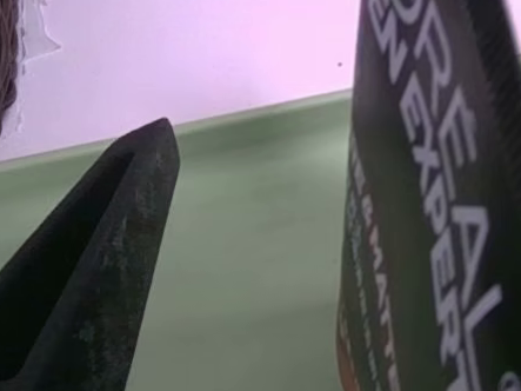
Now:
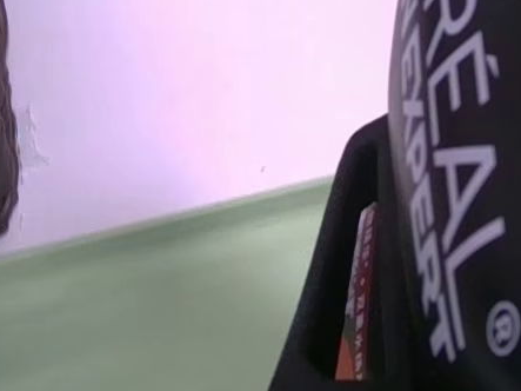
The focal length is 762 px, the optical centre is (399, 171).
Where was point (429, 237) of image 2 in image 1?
on the gripper
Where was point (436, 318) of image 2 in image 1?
on the gripper
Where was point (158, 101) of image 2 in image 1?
out of view
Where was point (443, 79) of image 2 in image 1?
on the gripper
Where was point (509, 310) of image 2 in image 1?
on the gripper
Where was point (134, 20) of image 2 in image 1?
out of view
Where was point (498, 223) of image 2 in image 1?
on the gripper
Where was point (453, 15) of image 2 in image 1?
on the gripper
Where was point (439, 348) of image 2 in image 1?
on the gripper
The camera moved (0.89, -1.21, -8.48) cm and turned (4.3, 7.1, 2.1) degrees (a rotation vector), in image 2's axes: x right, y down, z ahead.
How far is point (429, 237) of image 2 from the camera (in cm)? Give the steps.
Same point in image 1: it moves with the camera, so can't triangulate
Depth by eye ≈ 7.3 cm
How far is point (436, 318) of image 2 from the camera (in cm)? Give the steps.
Same point in image 1: it moves with the camera, so can't triangulate
Depth by eye ≈ 7.2 cm
